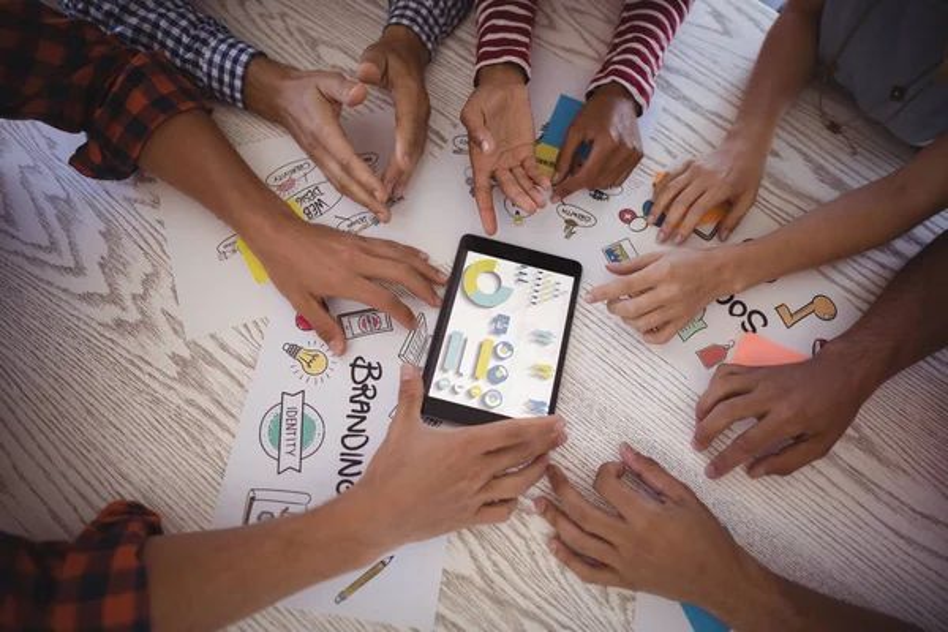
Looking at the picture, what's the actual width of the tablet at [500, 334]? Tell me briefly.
131 mm or so.
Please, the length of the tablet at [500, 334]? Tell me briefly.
Around 185 mm long.
